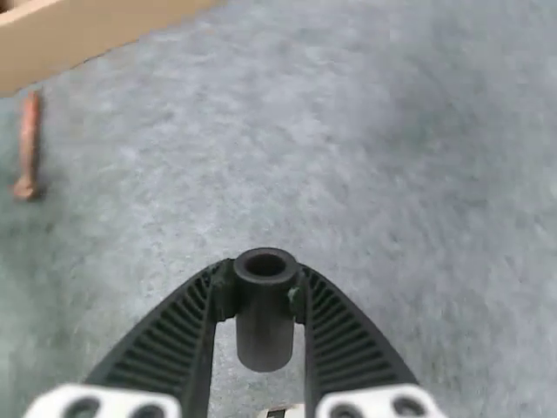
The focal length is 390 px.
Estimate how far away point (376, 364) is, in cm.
8.7
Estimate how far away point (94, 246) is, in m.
0.285
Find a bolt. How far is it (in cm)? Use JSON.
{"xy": [29, 144], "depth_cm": 28.0}
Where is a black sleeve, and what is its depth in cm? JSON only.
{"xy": [264, 329], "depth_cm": 12.8}
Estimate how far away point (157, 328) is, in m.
0.097
